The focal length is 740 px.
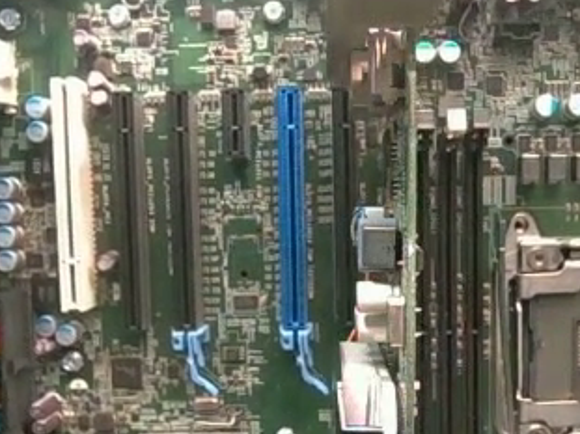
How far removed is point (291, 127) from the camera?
10.74 inches

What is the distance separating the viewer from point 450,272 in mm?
277

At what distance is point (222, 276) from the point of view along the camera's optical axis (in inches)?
11.24

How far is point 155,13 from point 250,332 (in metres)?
0.127

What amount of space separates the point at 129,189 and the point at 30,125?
0.144 feet

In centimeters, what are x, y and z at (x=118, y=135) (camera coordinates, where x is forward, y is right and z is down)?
(27.6, -6.3, -3.0)

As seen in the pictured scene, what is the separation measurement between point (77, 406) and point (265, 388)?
0.074m

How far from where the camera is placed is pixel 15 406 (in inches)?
10.82

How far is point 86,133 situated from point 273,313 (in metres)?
0.098

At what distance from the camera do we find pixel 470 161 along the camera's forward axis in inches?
10.73

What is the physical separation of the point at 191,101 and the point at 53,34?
6.0cm

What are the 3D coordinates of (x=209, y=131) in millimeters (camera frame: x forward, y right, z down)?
(284, -30, -32)

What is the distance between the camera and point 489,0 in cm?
27.3

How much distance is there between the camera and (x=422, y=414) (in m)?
0.279

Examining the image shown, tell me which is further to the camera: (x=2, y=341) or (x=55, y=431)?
(x=55, y=431)

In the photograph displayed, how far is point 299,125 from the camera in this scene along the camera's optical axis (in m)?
0.275

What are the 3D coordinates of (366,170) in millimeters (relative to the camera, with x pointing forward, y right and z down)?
(280, 29, -18)

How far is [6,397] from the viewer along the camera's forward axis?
10.56 inches
